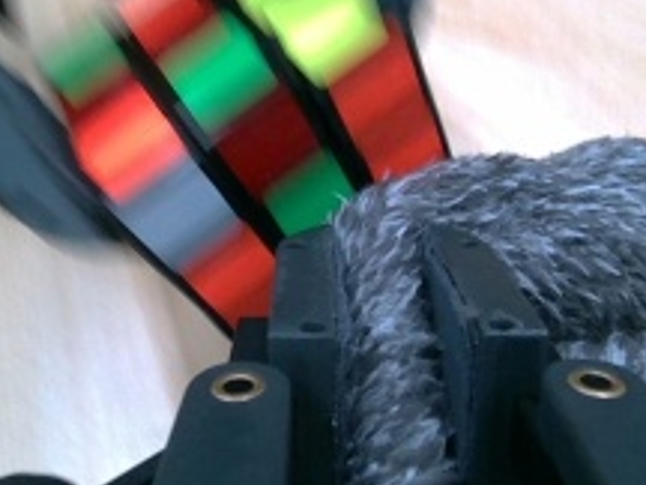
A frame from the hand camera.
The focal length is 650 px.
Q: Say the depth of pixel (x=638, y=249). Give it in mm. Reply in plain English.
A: Pixel (x=638, y=249) appears at a camera distance of 94mm.
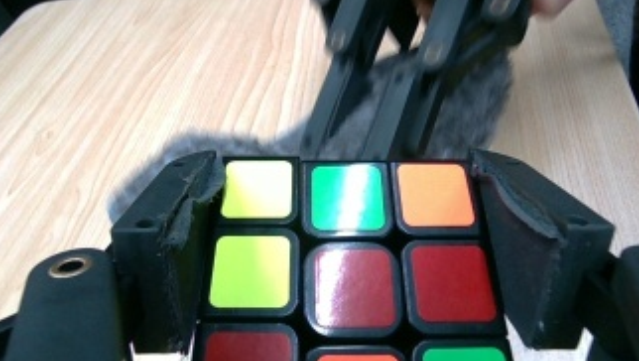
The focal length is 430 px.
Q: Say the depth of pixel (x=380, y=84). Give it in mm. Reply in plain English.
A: Pixel (x=380, y=84) appears at a camera distance of 159mm.
